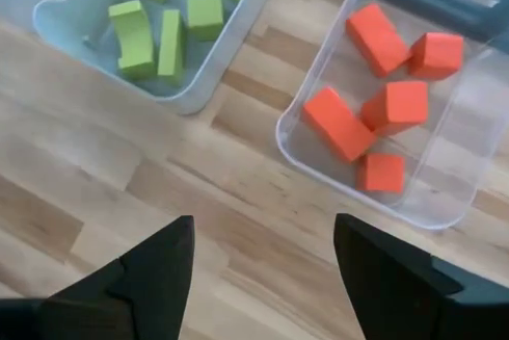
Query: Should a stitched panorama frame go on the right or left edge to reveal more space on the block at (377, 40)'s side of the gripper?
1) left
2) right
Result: 2
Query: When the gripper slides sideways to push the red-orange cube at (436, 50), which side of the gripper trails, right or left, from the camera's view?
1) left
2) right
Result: 1
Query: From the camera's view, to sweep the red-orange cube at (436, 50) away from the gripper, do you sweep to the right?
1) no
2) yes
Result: 2
